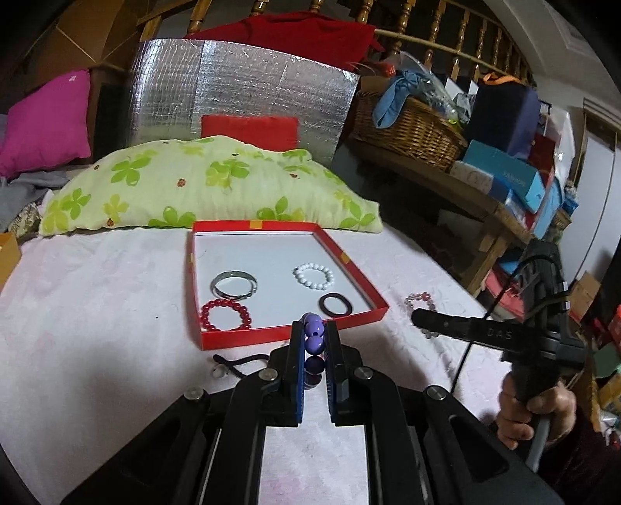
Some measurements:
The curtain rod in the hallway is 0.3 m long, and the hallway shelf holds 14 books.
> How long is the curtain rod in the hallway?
0.3 m
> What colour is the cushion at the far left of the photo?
The cushion at the far left is bright pink, close to magenta.
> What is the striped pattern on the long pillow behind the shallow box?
The long pillow isn't striped; it has a pattern of green flowers on a pale background.
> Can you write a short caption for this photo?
A robotic gripper holds a beaded bracelet over a bed where more bracelets sit in a shallow box.
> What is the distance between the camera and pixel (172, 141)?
about 48.5cm
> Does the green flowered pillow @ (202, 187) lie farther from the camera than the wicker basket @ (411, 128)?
no
